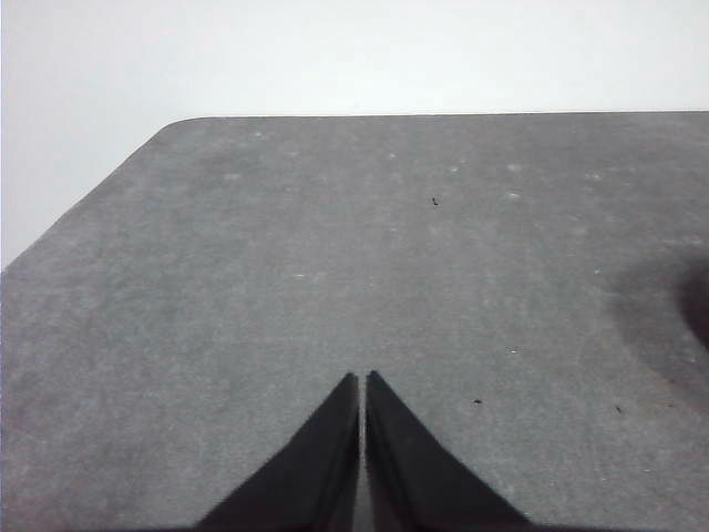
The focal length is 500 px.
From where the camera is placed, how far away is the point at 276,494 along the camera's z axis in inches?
2.90

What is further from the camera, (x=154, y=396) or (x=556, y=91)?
(x=556, y=91)

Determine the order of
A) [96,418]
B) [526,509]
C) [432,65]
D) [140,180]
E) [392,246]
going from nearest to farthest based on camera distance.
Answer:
[526,509]
[96,418]
[392,246]
[140,180]
[432,65]

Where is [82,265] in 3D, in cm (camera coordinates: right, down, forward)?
(-21.4, -0.1, 38.7)

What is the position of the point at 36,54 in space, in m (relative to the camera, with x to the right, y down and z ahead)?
(-0.422, -0.274, 0.649)

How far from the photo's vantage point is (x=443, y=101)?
685 mm

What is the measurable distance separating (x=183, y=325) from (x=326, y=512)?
0.271 m

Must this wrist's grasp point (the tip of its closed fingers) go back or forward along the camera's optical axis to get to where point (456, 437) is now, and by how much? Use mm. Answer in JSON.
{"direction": "forward", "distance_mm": 126}

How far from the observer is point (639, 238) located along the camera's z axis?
409mm

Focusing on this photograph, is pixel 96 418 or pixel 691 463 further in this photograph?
pixel 96 418

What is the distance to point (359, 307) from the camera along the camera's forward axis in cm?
33.9

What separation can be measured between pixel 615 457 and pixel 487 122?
0.514m

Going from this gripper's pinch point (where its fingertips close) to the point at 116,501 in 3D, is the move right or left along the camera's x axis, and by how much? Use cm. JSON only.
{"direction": "left", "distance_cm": 11.0}

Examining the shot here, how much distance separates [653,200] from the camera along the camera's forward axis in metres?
0.468

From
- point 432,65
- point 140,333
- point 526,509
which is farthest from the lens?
point 432,65

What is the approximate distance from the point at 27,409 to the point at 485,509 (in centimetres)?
28.3

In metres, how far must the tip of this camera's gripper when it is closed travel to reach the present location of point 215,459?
0.152

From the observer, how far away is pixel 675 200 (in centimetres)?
46.7

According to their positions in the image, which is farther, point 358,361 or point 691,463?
point 358,361

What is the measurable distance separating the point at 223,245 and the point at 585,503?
0.308 metres

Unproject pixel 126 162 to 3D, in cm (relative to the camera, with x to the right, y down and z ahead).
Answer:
(-26.7, -11.8, 57.3)

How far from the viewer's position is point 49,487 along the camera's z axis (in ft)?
0.757

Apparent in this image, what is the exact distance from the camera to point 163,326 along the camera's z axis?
0.325m

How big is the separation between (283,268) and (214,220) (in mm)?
108

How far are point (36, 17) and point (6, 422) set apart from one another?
58.1 cm

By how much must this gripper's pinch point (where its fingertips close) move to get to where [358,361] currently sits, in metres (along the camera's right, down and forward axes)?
(-0.004, 0.026, 0.172)

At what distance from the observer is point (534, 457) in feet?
0.787
